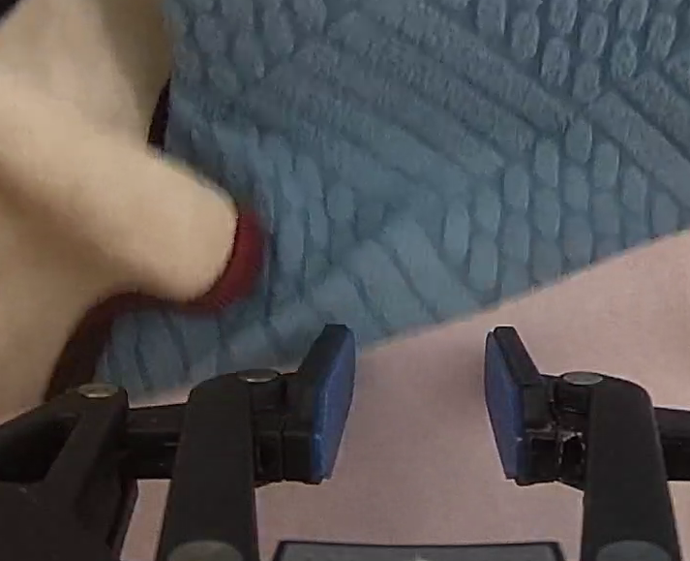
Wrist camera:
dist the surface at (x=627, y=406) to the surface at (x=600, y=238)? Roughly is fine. approx. 0.10 meters
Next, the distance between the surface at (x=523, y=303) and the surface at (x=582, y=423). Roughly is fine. approx. 0.09 meters
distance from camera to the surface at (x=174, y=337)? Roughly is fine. approx. 0.18 meters
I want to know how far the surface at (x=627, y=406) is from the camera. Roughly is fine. approx. 0.10 meters
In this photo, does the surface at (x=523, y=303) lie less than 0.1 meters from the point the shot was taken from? no
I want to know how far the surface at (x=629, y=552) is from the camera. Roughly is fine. approx. 0.06 meters
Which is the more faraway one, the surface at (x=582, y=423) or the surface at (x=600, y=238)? the surface at (x=600, y=238)
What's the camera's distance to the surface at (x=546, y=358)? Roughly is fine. approx. 0.18 meters
